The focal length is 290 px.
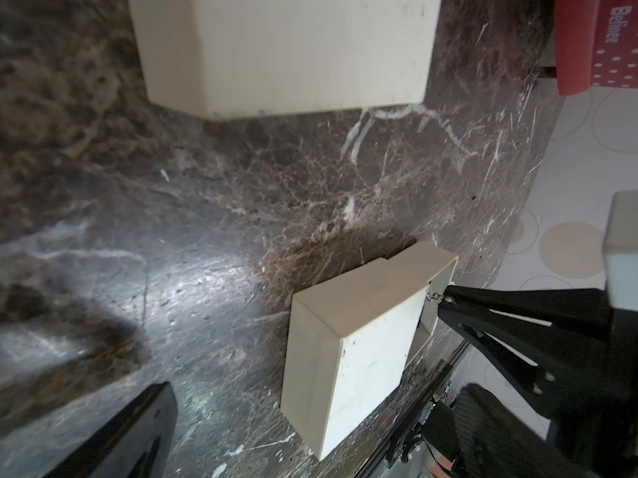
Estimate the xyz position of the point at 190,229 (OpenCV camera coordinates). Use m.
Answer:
(-0.044, -0.003, 0.097)

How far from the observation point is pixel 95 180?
0.073 m

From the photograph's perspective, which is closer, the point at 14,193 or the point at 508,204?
the point at 14,193

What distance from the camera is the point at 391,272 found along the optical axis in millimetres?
181

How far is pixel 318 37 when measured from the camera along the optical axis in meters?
0.064

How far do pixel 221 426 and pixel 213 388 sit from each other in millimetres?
27

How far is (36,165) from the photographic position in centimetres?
6.5

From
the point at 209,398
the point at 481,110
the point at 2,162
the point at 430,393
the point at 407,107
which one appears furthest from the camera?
the point at 430,393

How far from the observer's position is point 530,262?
620 mm

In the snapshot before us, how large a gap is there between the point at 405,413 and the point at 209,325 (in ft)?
1.385

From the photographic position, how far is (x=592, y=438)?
0.470 ft

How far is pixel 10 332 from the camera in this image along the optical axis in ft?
0.235

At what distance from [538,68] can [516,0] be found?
0.441 feet

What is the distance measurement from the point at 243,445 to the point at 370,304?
0.104m

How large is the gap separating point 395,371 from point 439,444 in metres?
0.373

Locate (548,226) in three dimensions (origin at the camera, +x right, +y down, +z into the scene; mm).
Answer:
(455, -23, 584)

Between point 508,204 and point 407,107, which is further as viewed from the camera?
point 508,204

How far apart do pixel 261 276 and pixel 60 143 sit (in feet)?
0.261

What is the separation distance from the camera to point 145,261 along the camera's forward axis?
0.090 meters

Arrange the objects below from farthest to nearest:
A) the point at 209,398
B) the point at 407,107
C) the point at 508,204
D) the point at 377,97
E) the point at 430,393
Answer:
the point at 430,393 → the point at 508,204 → the point at 407,107 → the point at 209,398 → the point at 377,97

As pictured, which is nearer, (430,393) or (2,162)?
(2,162)

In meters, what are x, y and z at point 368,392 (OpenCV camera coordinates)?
(0.028, 0.082, 0.167)

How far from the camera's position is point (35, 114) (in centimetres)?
6.2
